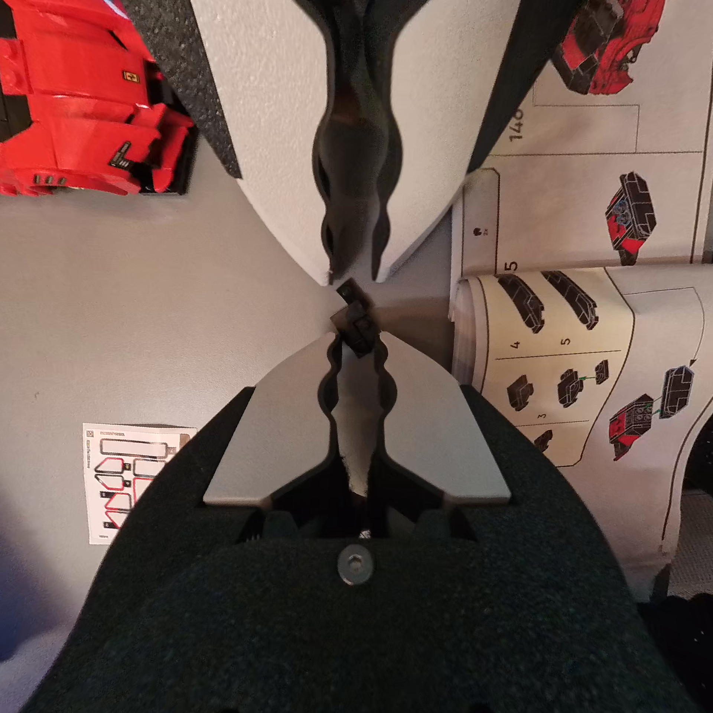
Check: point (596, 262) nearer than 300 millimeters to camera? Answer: Yes.
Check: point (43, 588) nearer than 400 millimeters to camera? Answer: Yes.
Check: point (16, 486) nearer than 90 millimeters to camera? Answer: No.
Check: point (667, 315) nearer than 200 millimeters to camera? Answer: Yes.
